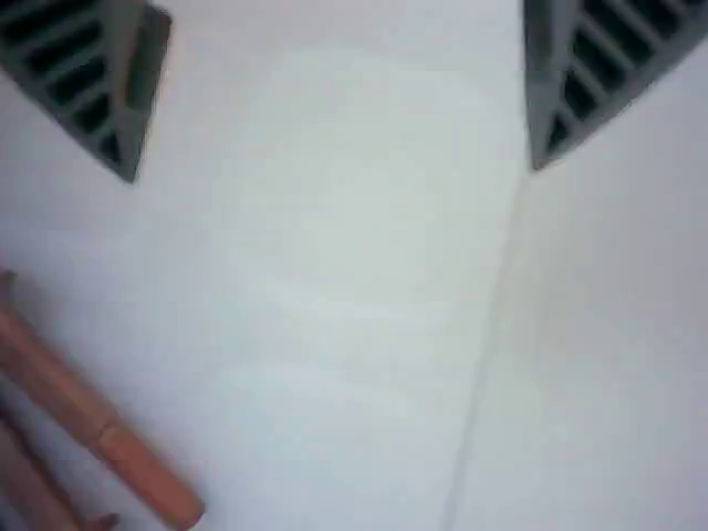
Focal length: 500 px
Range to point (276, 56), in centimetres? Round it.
Approximately 24 centimetres
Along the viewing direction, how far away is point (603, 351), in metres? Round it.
Approximately 0.21 metres
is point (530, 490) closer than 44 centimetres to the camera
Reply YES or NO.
YES
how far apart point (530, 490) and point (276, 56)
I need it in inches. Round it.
Approximately 9 inches
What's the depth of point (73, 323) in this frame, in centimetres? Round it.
Approximately 22 centimetres
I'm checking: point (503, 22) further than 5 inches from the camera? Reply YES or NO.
YES
